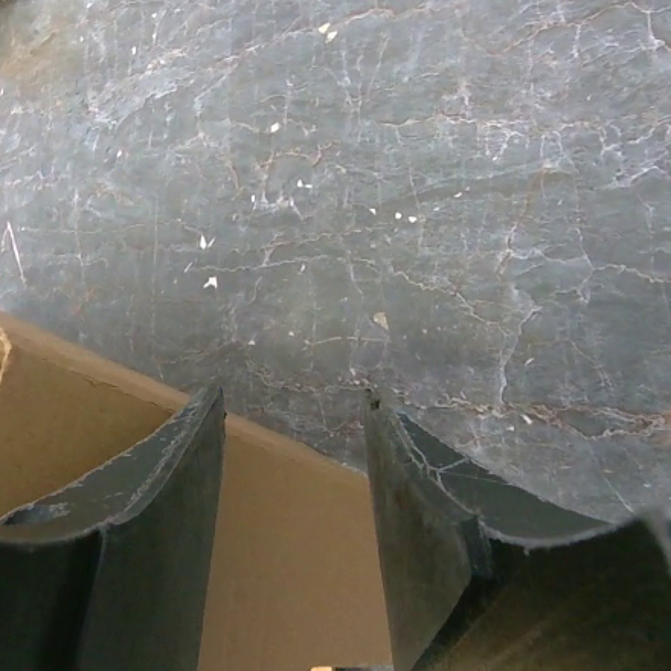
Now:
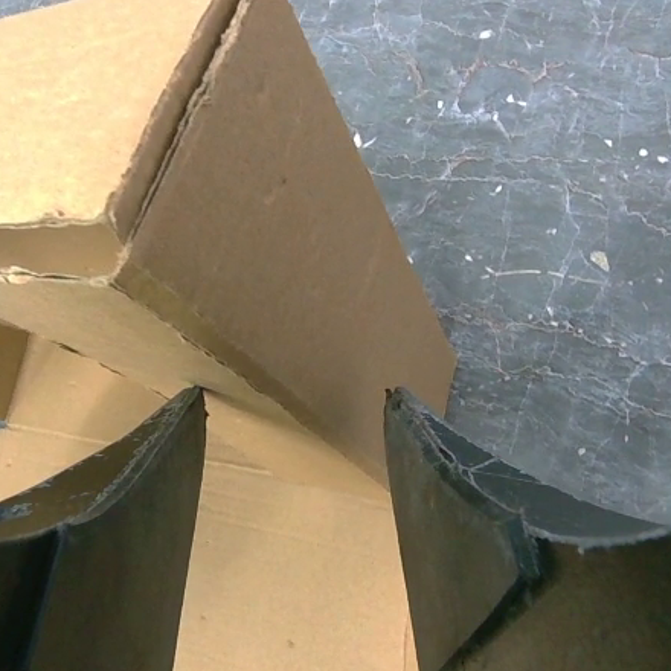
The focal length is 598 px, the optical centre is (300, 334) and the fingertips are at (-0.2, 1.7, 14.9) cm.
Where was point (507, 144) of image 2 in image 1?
[303, 225]
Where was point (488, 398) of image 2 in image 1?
[321, 455]
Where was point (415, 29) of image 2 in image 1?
[227, 133]
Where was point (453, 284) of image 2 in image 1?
[284, 358]
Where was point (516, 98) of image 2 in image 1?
[303, 182]
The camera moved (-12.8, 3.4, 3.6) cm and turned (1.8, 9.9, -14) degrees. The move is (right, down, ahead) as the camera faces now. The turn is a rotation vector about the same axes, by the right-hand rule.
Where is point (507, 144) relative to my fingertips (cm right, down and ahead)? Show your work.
Match in image 1: (303, 225)
Lens distortion: small
With the camera's turn undone = (303, 225) rotated by (-1.8, -9.9, 14) degrees = (224, 234)
Shift in x = 224 − 507 = -283 px
Pixels from centre = 224 − 300 = -76 px
Depth = (focal length × move right − pixels from centre × move ahead) ÷ shift = (598 × (-12.8) − (-76) × 3.6) ÷ (-283) = (-7654.4 − (-273.6)) ÷ (-283) = -7380.8 ÷ (-283) = 26.1 cm
Right of the camera = (x − centre x) × depth ÷ focal length = (507 − 300) × 26.1 ÷ 598 = 9.0 cm
Down from the camera = (y − centre y) × depth ÷ focal length = (144 − 334) × 26.1 ÷ 598 = -8.3 cm
From the fingertips = (right, down, depth) − fingertips = (9.0, -8.3, 26.1) − (-0.2, 1.7, 14.9) = (9.2, -10.0, 11.2) cm
Between the fingers? no
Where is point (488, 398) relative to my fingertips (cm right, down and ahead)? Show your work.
Match in image 1: (321, 455)
Lens distortion: small
With the camera's turn undone = (321, 455) rotated by (-1.8, -9.9, 14) degrees = (185, 465)
Shift in x = 185 − 488 = -303 px
Pixels from centre = 185 − 300 = -115 px
Depth = (focal length × move right − pixels from centre × move ahead) ÷ shift = (598 × (-12.8) − (-115) × 3.6) ÷ (-303) = (-7654.4 − (-414)) ÷ (-303) = -7240.4 ÷ (-303) = 23.9 cm
Right of the camera = (x − centre x) × depth ÷ focal length = (488 − 300) × 23.9 ÷ 598 = 7.5 cm
Down from the camera = (y − centre y) × depth ÷ focal length = (398 − 334) × 23.9 ÷ 598 = 2.6 cm
From the fingertips = (right, down, depth) − fingertips = (7.5, 2.6, 23.9) − (-0.2, 1.7, 14.9) = (7.7, 0.9, 9.0) cm
Between the fingers? no
